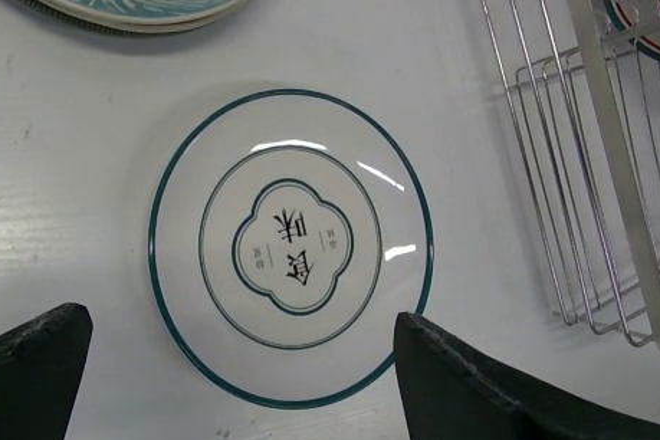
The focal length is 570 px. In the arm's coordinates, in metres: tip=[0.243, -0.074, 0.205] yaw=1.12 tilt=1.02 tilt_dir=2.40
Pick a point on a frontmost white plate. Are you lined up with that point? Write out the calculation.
Frontmost white plate: at (291, 230)
Where the gripper would land if it went straight down: (112, 309)
Offset right in the picture ≈ 0.113 m
Offset up in the picture ≈ 0.050 m
Picture right, in the arm's axes = (cos(yaw), sin(yaw)) = (cos(1.12), sin(1.12)) = (0.436, 0.900)
Picture up, in the arm's axes = (-sin(yaw), cos(yaw)) = (-0.900, 0.436)
Move = offset right × picture right + offset up × picture up = 0.113 × (0.436, 0.900) + 0.050 × (-0.900, 0.436) = (0.004, 0.123) m
Goal = tip + move = (0.243, -0.074) + (0.004, 0.123) = (0.247, 0.049) m
Length of the move = √(0.004² + 0.123²) = 0.123 m
Lined up (within 0.02 m)? 0.123 ≥ 0.02, so no
